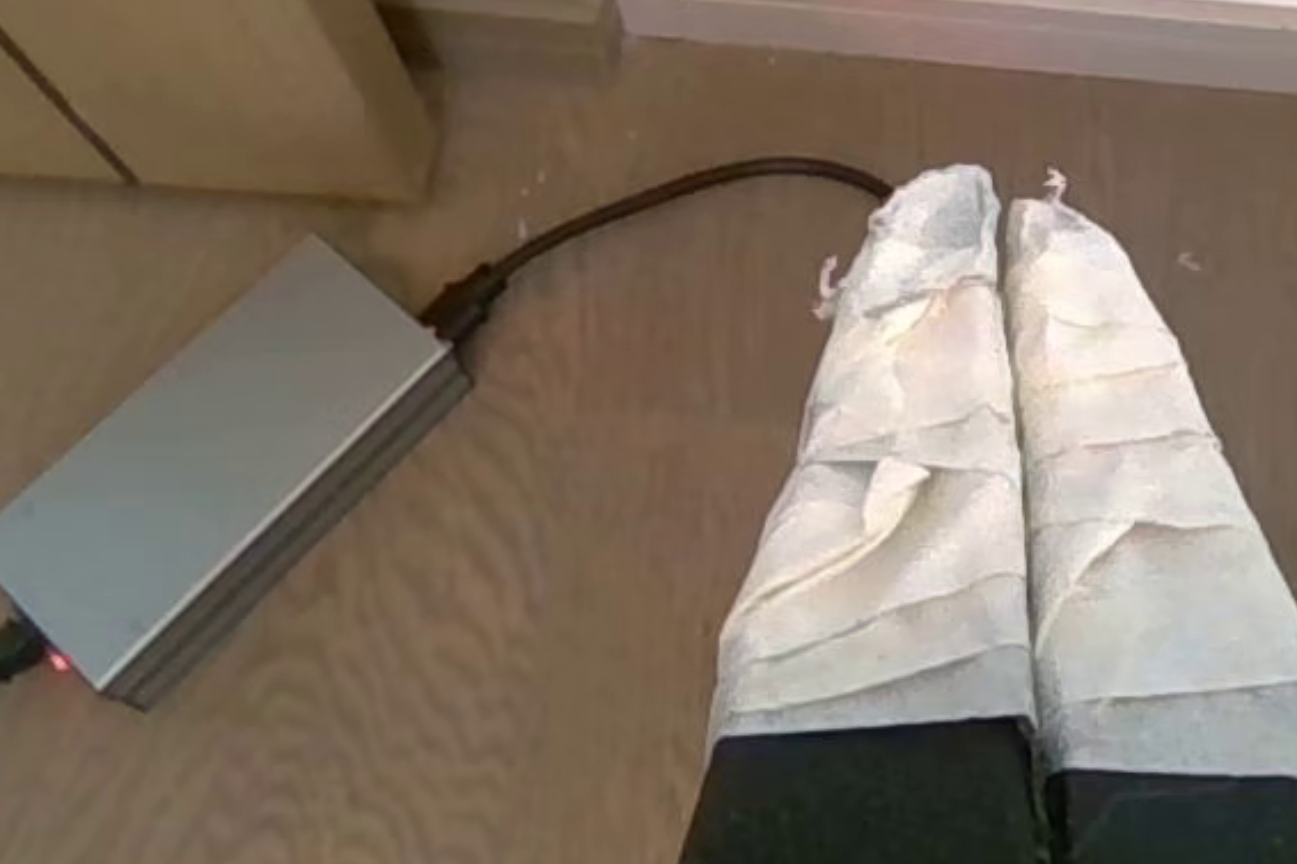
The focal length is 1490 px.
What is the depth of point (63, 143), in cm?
76.0
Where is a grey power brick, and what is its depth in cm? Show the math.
Position in the image: (221, 466)
Opposite edges: (45, 637), (394, 300)
Size in pixels = √((394 - 45)² + (637 - 300)²) = 485 px
Physical size ≈ 21.9 cm
Distance = focal length × physical size / size in pixels = 1490 × 21.9 / 485 = 67.3 cm
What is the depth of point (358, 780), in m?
0.695
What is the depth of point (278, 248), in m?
0.818
